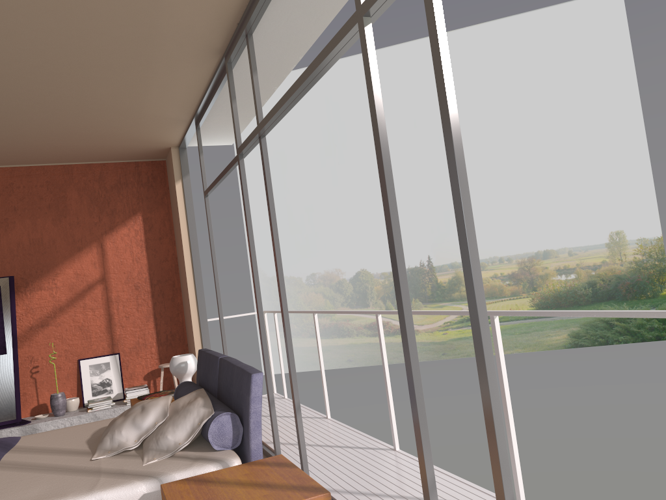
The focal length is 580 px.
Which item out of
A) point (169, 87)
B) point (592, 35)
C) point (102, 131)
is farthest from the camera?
point (592, 35)

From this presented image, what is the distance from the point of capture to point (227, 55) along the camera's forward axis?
170 inches

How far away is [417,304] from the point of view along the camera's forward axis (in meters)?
22.9

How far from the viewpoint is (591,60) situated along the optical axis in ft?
69.2

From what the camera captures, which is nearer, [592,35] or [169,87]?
[169,87]

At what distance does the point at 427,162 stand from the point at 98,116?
60.8 feet

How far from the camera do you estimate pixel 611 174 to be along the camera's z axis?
20.9 m

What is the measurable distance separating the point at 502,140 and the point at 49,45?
794 inches

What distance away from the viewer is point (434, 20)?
1917 millimetres

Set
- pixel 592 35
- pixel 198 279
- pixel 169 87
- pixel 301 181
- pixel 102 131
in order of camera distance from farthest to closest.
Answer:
1. pixel 301 181
2. pixel 592 35
3. pixel 198 279
4. pixel 102 131
5. pixel 169 87

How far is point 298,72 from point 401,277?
23556 mm

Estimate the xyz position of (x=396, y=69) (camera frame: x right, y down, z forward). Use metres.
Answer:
(2.55, -7.24, 23.23)

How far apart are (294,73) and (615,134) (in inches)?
506

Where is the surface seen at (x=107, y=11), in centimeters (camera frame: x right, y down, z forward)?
(-138, -146, 353)

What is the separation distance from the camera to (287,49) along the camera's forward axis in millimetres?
4455

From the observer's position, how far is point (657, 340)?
2038 centimetres

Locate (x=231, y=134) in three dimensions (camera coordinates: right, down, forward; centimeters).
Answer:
(-117, -133, 665)

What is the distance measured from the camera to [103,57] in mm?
4164

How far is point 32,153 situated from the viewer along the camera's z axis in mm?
6327

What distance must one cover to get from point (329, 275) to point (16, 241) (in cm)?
1774

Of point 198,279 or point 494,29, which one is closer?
point 198,279

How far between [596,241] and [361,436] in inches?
746

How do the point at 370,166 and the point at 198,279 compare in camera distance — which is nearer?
the point at 198,279
